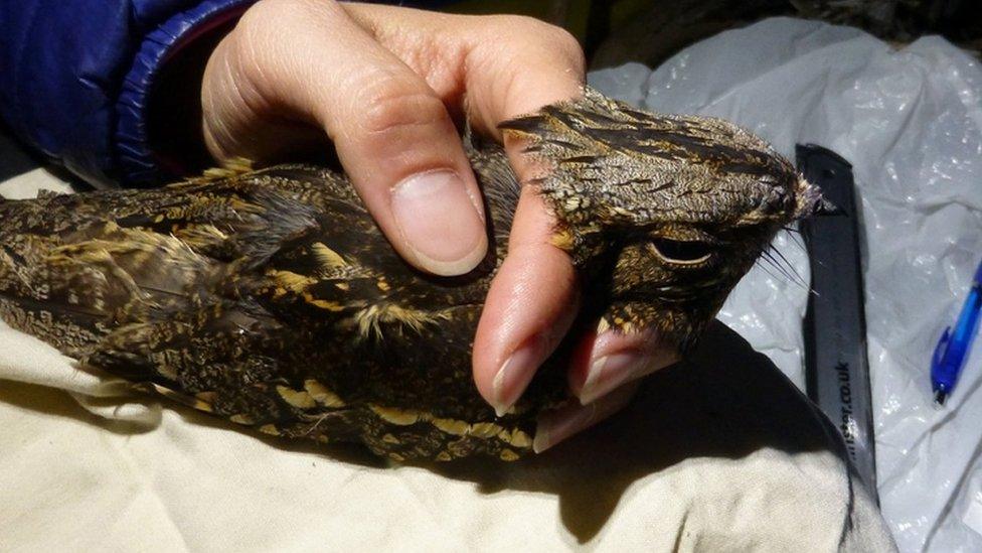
<question>Guess how far the black ruler @ (838, 310) is from the lens. Round it. Write numbers in words.</question>
<answer>twenty-nine centimetres</answer>
